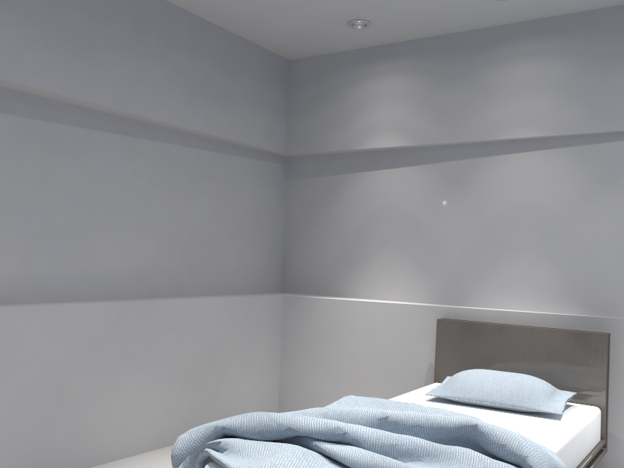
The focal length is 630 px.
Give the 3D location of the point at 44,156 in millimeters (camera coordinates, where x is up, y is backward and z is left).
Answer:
(413, -3411, 1428)

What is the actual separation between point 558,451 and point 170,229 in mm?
2637

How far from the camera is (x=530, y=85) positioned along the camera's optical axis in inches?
157

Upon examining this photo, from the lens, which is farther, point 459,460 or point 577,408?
point 577,408

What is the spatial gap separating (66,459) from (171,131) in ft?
6.73

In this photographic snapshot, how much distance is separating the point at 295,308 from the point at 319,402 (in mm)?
700

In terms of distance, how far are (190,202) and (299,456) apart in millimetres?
2434

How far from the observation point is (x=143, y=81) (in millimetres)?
3790

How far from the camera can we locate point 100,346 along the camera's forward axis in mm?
3533

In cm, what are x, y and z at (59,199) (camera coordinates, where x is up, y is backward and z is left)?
(19, -348, 138)

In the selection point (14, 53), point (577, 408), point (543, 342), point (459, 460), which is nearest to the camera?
point (459, 460)

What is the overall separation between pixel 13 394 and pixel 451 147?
9.97ft

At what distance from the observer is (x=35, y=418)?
324cm

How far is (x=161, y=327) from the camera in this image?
386 cm

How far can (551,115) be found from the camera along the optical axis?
12.8 ft

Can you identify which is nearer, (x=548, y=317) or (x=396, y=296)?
(x=548, y=317)

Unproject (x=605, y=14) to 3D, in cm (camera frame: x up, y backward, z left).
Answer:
(131, -376, -176)

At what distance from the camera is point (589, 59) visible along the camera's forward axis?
3.80 metres

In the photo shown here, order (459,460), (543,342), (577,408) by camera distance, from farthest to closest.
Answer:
(543,342) > (577,408) > (459,460)

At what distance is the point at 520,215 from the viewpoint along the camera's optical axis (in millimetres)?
4031

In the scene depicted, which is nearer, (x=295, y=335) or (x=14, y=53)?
(x=14, y=53)

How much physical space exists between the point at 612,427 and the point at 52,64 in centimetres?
370

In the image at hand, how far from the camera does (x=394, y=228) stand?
14.9ft
